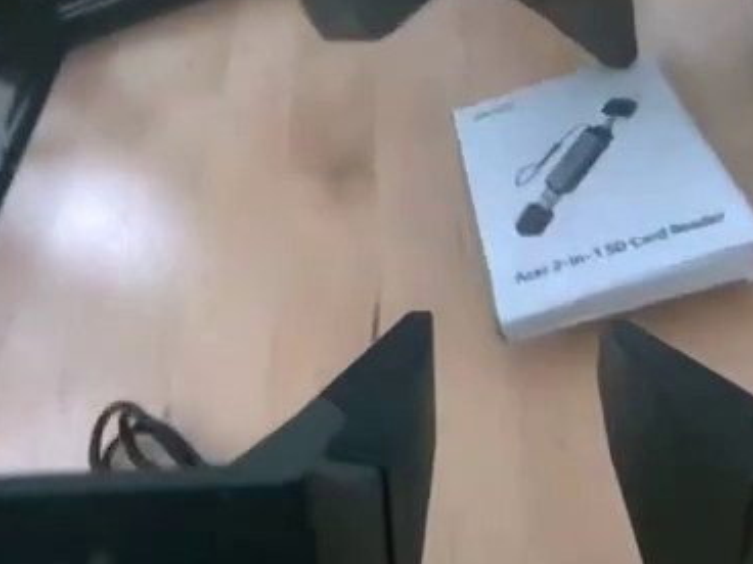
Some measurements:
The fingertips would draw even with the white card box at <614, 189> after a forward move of 13 centimeters.
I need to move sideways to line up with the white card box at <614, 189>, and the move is 4 centimeters to the right.
